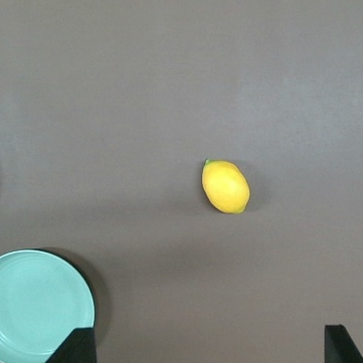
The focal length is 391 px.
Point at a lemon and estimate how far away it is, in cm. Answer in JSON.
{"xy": [224, 186], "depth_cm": 55.9}
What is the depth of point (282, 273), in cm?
62.2
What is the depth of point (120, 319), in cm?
63.1
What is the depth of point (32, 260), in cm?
61.2
